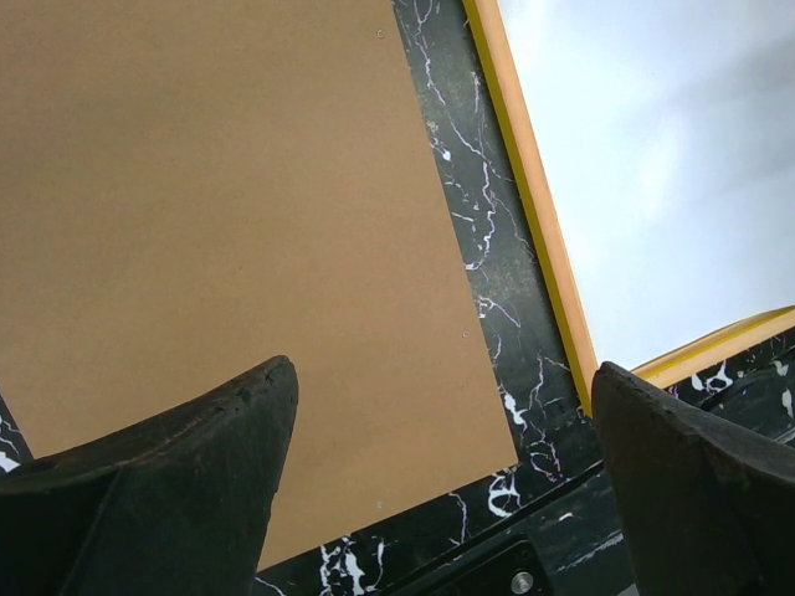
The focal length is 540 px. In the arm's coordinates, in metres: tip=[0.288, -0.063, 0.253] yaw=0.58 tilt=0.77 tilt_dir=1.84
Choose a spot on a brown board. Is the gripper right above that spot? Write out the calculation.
Brown board: pixel (191, 226)
Going straight down, the gripper lands at: (350, 279)
Offset right in the image: about -0.098 m
Offset up in the image: about 0.037 m
Image right, in the arm's axes = (cos(yaw), sin(yaw)) = (cos(0.58), sin(0.58)) = (0.836, 0.548)
Image up, in the arm's axes = (-sin(yaw), cos(yaw)) = (-0.548, 0.836)
Move = offset right * image right + offset up * image up = -0.098 * (0.836, 0.548) + 0.037 * (-0.548, 0.836) = (-0.102, -0.023) m
New position = tip + move = (0.288, -0.063) + (-0.102, -0.023) = (0.186, -0.086) m
Length of the move = sqrt((-0.102)^2 + (-0.023)^2) = 0.105 m
Lined up (within 0.02 m)? 0.105 >= 0.02, so no
